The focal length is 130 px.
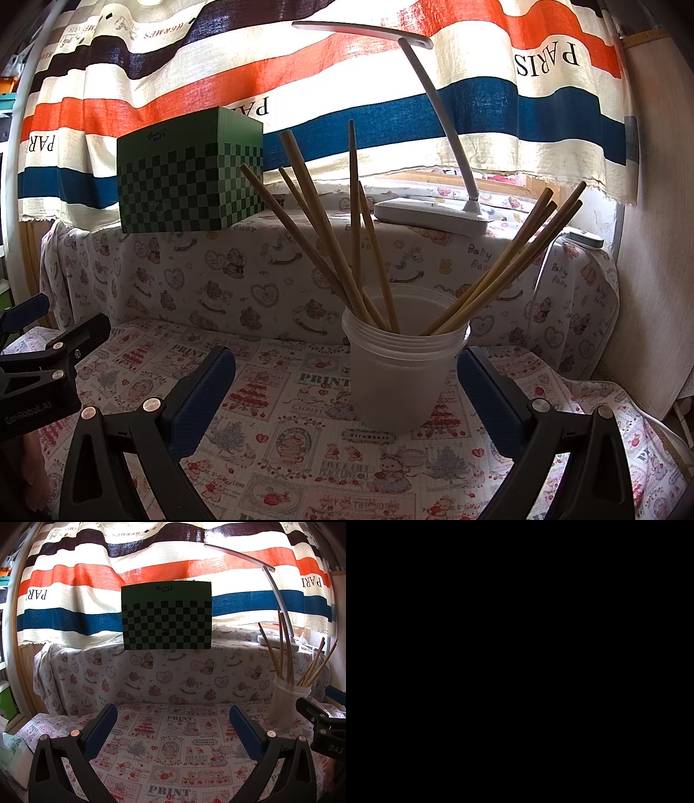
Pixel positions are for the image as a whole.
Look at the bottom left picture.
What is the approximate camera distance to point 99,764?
0.14 m

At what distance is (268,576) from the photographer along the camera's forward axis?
0.23 m

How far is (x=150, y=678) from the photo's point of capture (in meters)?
0.30

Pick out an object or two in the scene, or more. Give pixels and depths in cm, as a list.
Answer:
- printed tablecloth (173, 748): 19.2 cm

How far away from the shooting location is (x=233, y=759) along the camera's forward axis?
0.511 ft

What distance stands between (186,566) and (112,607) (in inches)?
9.91

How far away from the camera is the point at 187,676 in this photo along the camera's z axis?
0.29 m

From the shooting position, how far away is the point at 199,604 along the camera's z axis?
22.1 centimetres

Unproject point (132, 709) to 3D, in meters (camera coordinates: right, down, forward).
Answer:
(-0.096, 0.102, 0.296)

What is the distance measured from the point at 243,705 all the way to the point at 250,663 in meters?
0.11

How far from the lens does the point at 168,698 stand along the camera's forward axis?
0.31m

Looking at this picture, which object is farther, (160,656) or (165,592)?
(160,656)

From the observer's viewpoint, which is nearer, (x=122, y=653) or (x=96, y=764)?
(x=96, y=764)

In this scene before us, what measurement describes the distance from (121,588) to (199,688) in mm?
276

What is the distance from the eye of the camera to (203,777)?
13.3cm

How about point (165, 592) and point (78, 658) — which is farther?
point (78, 658)

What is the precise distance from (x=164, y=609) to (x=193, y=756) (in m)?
0.26

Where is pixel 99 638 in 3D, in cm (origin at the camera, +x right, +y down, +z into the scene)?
(-19.8, -7.5, 31.7)
